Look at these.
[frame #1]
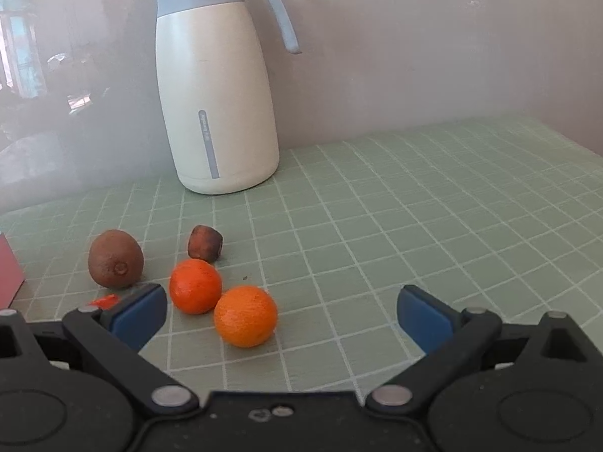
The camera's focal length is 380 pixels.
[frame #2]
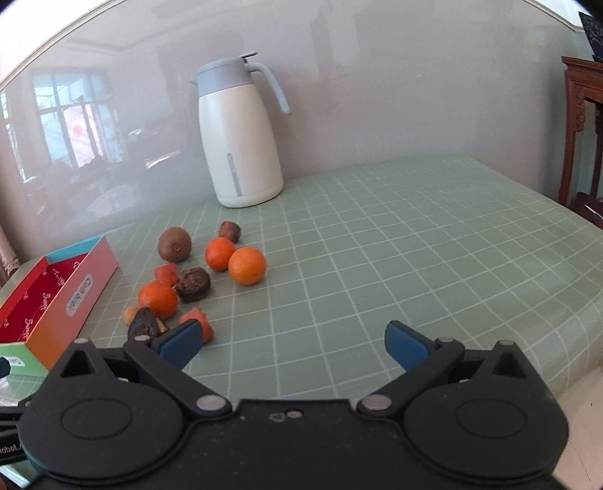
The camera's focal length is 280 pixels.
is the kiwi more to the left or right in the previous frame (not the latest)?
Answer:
left
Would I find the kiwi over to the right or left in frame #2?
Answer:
left
